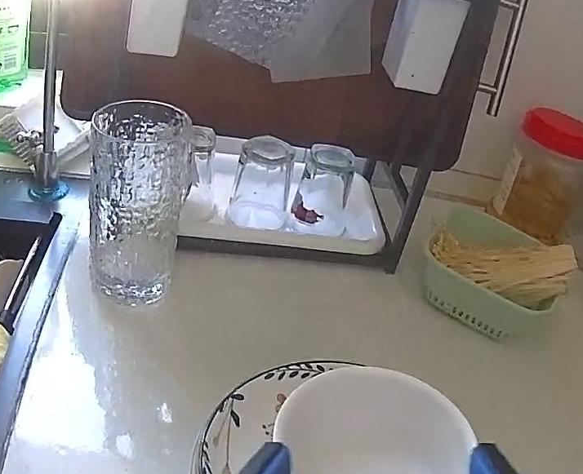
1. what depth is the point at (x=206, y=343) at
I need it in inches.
19.3 inches, roughly.
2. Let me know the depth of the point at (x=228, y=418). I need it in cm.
Roughly 38.4 centimeters.
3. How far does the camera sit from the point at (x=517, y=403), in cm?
About 49.7 centimeters.
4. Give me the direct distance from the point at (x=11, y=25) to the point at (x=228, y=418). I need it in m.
I'd say 0.552 meters.
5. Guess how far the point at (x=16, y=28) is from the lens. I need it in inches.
It's 26.1 inches away.
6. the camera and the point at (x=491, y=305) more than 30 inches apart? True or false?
false
